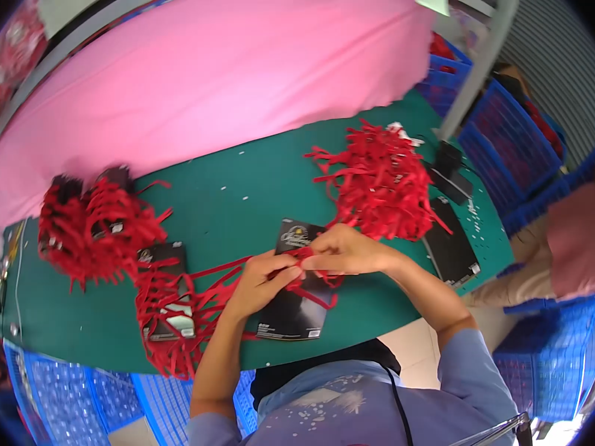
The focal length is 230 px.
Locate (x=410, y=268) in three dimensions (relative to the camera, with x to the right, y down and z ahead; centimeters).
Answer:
(16.0, 6.5, 29.2)

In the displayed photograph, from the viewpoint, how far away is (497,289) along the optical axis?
793 millimetres

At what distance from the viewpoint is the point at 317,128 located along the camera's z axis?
567mm

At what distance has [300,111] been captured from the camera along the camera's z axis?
20.00 inches

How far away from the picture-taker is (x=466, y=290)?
0.393 meters

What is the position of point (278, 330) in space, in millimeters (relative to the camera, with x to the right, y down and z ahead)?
(-33, 194, 381)

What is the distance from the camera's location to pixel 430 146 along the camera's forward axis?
530 mm

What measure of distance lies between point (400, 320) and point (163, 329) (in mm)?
466

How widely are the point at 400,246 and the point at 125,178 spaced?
26.93 inches

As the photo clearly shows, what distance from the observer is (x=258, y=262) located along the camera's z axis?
1.049ft

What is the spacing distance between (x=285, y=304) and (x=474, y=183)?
1.932 ft

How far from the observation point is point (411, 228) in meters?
0.431

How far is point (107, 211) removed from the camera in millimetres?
384

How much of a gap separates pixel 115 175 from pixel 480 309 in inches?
67.99

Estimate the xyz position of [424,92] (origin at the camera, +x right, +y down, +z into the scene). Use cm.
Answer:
(52.0, -52.9, 71.3)

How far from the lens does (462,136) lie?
46.39 inches

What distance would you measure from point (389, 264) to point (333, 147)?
0.361m
